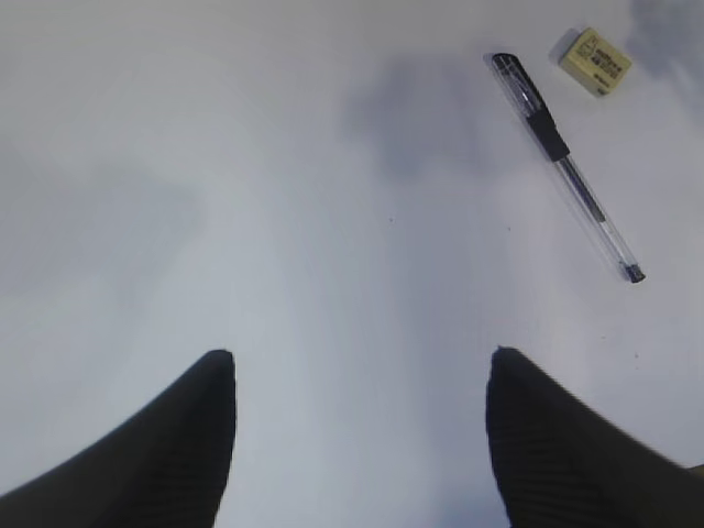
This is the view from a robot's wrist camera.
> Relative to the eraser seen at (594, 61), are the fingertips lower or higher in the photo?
Lower.
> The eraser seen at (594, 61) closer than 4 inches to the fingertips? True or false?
False.
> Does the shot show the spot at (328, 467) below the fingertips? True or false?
True.
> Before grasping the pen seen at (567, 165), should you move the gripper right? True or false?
True.
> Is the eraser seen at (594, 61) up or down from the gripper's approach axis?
Up.
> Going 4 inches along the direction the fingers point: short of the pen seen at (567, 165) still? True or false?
True.
